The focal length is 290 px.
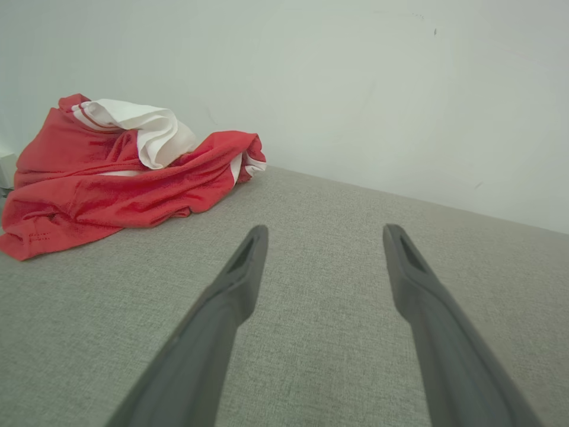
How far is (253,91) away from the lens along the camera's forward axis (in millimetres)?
586

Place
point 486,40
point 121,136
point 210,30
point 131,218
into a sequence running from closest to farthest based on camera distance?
1. point 131,218
2. point 121,136
3. point 486,40
4. point 210,30

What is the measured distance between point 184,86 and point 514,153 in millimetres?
670

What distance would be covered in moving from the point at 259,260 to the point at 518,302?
0.283 m

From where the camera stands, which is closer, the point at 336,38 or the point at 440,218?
the point at 440,218

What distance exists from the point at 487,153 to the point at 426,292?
1.912 feet

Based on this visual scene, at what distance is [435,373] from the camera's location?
0.061m

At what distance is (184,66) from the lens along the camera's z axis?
23.69 inches

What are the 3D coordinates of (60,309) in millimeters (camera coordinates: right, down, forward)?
(-164, 71, 222)

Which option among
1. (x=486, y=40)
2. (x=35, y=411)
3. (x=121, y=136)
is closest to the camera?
(x=35, y=411)

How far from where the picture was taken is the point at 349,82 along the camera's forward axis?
1.738 feet

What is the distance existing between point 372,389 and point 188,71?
24.93 inches

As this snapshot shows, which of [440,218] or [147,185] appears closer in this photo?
[147,185]

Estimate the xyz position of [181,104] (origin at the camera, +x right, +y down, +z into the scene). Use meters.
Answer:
(-0.213, -0.227, 0.638)

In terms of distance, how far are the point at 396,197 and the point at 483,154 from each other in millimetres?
245

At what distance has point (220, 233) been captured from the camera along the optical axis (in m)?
0.300

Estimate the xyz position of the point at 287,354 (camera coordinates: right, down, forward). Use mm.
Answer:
(2, 99, 197)

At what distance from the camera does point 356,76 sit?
52.2cm

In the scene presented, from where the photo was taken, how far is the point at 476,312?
0.230 meters

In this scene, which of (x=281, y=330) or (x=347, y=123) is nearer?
(x=281, y=330)

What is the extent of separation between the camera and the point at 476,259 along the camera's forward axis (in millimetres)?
296

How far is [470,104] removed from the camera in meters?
0.488

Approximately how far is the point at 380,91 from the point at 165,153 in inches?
15.61
